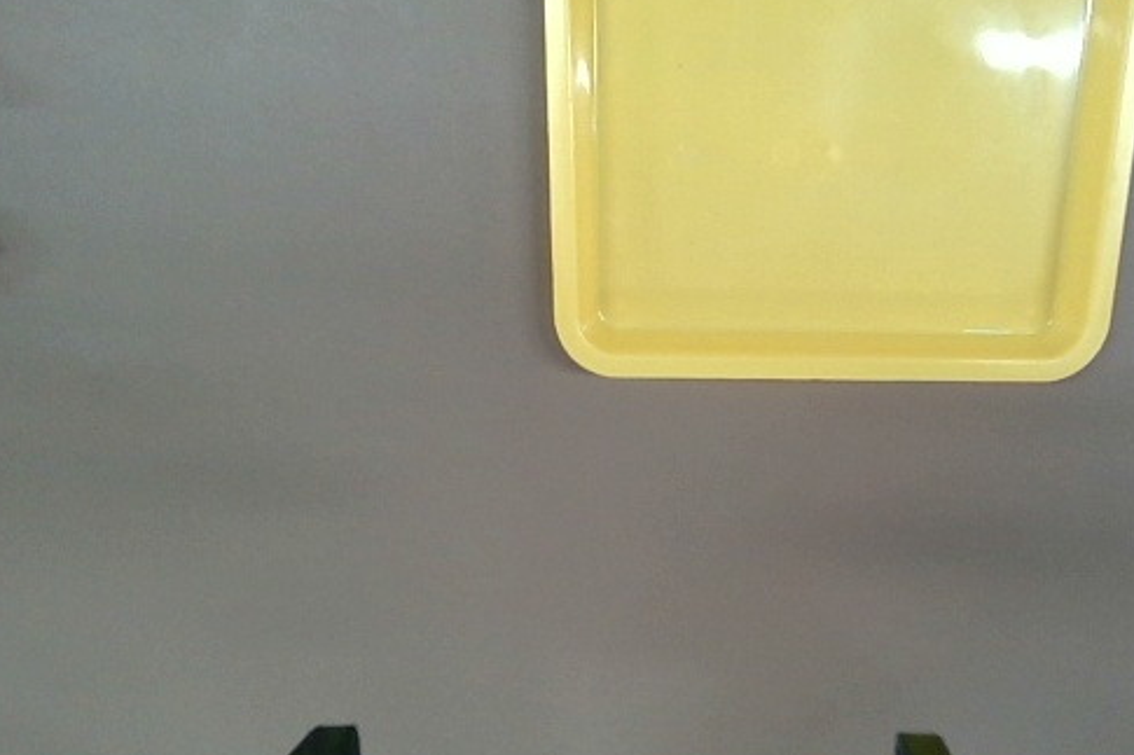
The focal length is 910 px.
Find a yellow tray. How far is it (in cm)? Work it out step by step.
Position in the image: (842, 113)
Edges: (550, 133), (1133, 140)
Span in pixels = sqrt((1133 - 550)^2 + (140 - 133)^2) = 583 px
True span ≈ 33.4 cm
Depth = focal length * true span / span in pixels = 910 * 33.4 / 583 = 52.1 cm
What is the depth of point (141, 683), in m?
0.638
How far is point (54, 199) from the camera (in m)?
0.545
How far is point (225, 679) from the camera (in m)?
0.638
